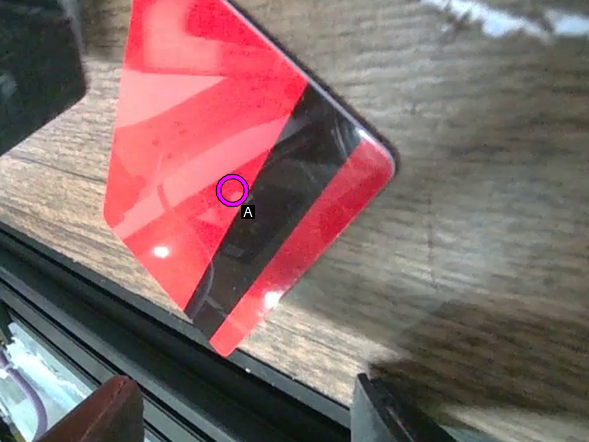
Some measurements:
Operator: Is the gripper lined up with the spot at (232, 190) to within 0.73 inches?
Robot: No
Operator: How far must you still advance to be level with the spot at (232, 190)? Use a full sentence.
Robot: The forward distance from the fingertips along the gripper's axis to the spot at (232, 190) is 0.7 inches.
